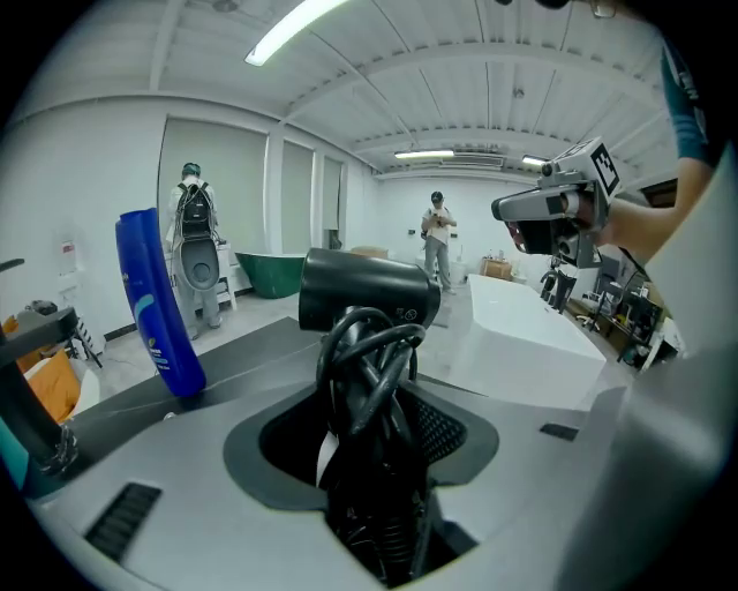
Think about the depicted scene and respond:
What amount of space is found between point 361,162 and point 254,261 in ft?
12.662

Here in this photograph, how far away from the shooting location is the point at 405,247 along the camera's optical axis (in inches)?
193.33

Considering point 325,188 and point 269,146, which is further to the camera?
point 325,188

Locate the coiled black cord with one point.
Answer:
[371, 382]

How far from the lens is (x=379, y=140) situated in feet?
9.336

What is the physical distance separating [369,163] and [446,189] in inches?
82.41

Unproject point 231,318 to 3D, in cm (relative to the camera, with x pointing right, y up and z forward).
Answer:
(-161.4, -25.6, 174.2)

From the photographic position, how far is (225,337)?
55.42 inches

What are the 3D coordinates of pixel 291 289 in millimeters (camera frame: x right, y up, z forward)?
(-1159, 110, 2503)

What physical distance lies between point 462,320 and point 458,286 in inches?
68.21

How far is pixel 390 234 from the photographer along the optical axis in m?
5.020

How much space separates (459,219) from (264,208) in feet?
14.267

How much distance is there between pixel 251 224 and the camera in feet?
7.853

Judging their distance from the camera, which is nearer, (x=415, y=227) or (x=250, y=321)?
(x=250, y=321)

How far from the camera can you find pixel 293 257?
7.628 ft

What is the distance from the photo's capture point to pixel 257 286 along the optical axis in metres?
2.174

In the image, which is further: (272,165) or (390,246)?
(390,246)

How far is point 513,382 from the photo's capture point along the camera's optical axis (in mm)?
725
